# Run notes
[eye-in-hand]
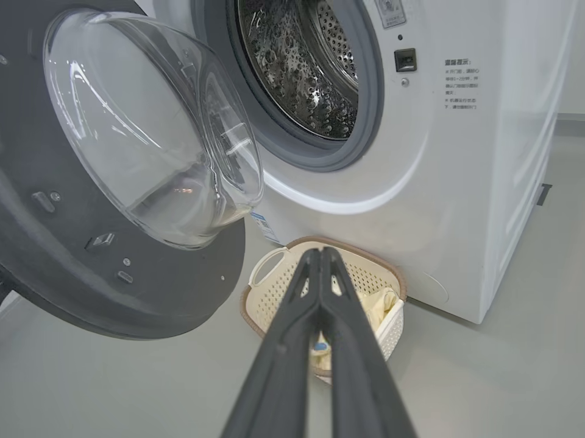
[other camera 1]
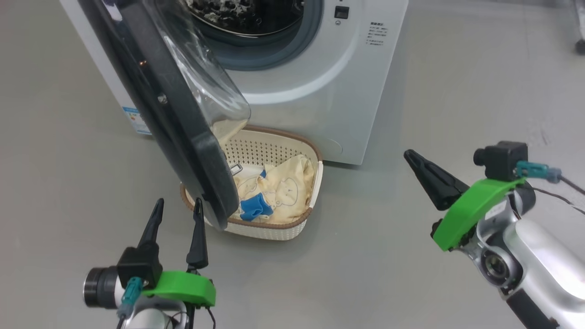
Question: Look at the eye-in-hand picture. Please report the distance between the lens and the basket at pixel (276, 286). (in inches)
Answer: Looks like 25.4 in.

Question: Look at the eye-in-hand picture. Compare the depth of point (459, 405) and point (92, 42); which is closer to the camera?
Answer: It's point (92, 42).

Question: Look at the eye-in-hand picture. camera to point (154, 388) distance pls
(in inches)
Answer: Looks like 27.0 in.

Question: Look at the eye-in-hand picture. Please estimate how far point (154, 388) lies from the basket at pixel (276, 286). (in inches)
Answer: It's about 13.8 in.

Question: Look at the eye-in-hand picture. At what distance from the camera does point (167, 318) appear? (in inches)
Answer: The depth is 11.9 in.

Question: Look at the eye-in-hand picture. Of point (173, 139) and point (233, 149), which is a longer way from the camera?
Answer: It's point (233, 149).

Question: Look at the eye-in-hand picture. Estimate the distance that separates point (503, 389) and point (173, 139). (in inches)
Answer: About 22.6 in apart.

